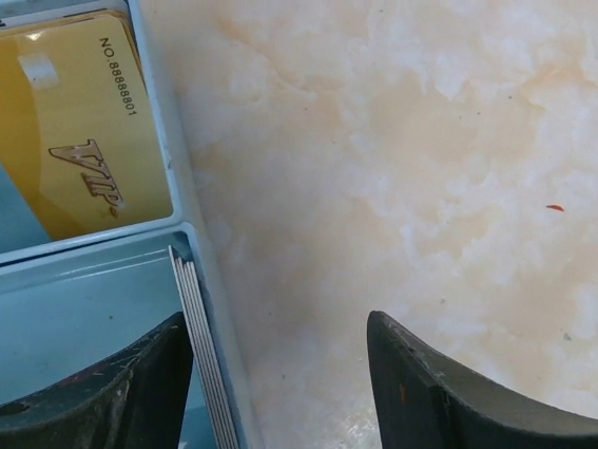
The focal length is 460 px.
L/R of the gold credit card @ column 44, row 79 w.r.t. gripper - Left.
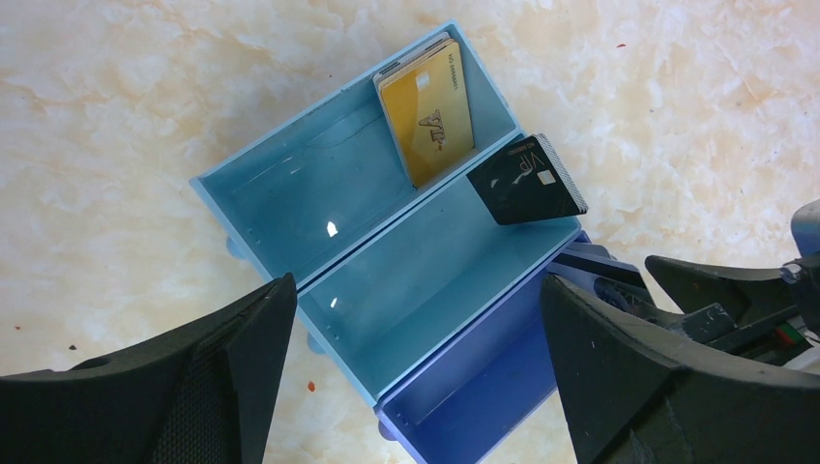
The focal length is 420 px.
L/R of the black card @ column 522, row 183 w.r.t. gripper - Right.
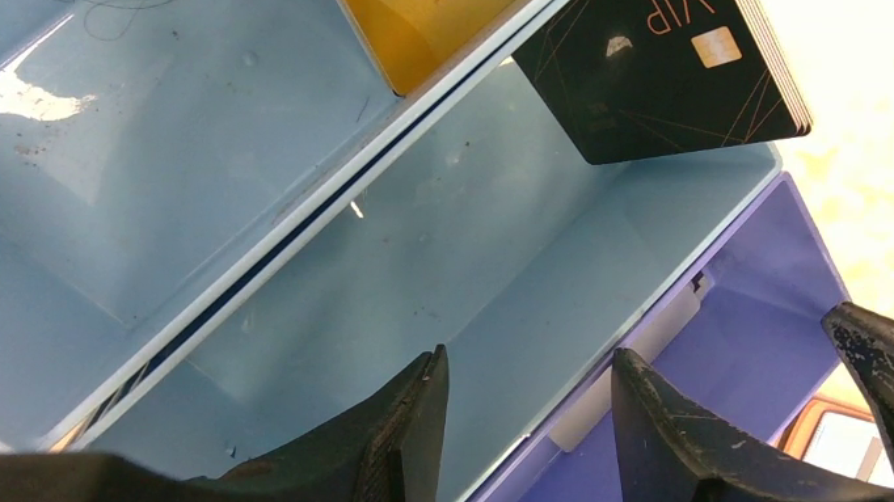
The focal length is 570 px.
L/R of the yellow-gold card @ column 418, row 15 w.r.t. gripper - Left.
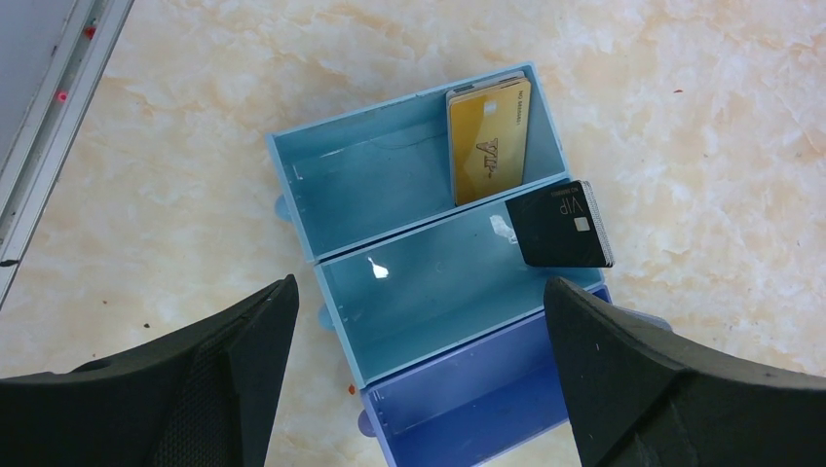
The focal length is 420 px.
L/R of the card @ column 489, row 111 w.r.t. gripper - Right.
